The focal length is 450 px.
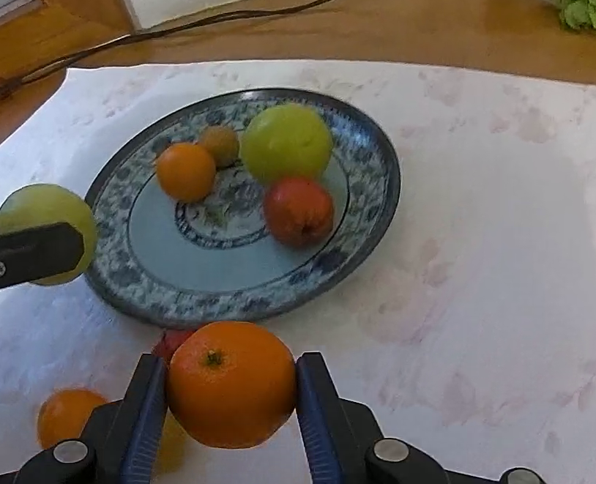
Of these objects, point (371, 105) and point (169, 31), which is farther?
point (169, 31)

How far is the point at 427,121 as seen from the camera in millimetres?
267

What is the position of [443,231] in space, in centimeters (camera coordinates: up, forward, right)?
(0.5, 21.2, 7.1)

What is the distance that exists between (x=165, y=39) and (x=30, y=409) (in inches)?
15.97

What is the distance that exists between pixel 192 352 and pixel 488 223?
161 mm

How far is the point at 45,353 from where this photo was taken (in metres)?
0.199

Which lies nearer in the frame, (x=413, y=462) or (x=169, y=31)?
(x=413, y=462)

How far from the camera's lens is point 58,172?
0.299 m

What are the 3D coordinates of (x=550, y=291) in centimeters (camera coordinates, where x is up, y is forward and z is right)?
(-2.1, 18.0, 11.4)

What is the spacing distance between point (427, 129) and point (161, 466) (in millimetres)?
230

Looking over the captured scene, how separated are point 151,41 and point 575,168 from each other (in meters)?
0.436

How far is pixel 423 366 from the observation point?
17.1 centimetres

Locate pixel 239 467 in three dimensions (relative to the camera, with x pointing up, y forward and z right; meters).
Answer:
(-0.085, 0.156, -0.020)

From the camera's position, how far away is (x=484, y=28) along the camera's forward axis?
35.3 centimetres

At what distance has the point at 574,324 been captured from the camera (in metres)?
0.167

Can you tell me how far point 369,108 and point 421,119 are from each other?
37 millimetres

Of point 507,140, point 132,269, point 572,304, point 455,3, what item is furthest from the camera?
point 455,3

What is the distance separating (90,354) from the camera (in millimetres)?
196

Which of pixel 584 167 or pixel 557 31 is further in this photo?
pixel 557 31

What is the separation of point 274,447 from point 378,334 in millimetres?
62

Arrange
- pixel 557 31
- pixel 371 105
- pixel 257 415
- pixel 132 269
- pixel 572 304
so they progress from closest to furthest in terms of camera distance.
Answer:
1. pixel 257 415
2. pixel 572 304
3. pixel 132 269
4. pixel 371 105
5. pixel 557 31

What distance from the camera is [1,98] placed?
45.3cm

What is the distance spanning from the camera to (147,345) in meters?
0.195
